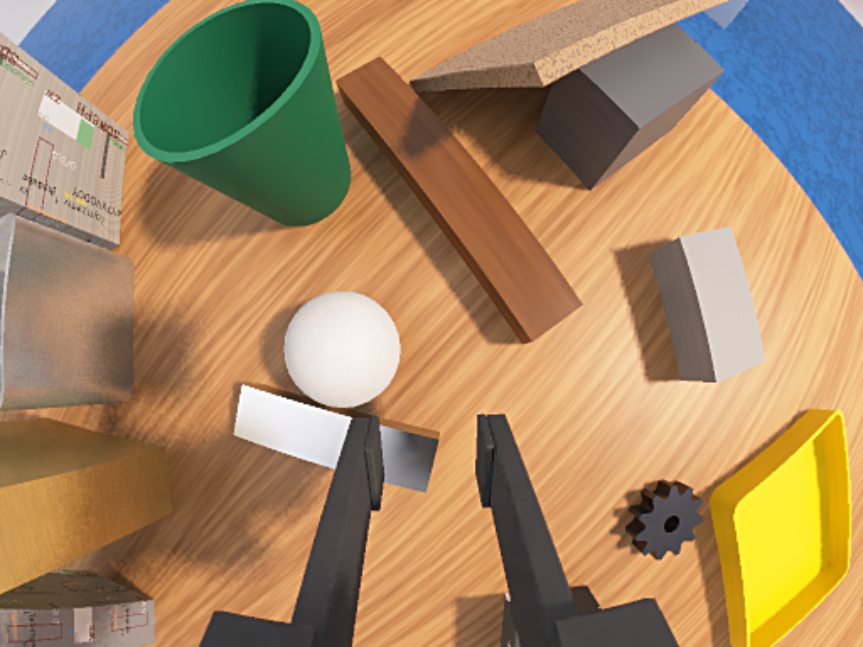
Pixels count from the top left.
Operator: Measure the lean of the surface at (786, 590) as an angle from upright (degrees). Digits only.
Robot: 89
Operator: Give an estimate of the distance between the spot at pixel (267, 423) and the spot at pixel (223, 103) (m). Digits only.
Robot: 0.13
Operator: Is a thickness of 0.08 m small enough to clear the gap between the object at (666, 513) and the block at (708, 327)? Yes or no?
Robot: no
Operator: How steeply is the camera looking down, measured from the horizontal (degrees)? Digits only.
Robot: 84
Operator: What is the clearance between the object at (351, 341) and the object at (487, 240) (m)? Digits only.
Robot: 0.04
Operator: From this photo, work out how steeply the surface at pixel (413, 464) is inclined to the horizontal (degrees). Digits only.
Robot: 0
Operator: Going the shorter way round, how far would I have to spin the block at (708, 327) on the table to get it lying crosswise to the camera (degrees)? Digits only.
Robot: 76
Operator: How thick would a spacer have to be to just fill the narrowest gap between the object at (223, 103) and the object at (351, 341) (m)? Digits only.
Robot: 0.04
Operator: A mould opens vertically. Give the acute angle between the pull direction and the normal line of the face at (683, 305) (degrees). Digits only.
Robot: 90
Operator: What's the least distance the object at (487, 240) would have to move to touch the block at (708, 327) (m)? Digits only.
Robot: 0.05
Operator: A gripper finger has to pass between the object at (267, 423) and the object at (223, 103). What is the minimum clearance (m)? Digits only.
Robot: 0.07
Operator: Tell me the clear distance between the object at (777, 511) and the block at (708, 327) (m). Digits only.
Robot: 0.06
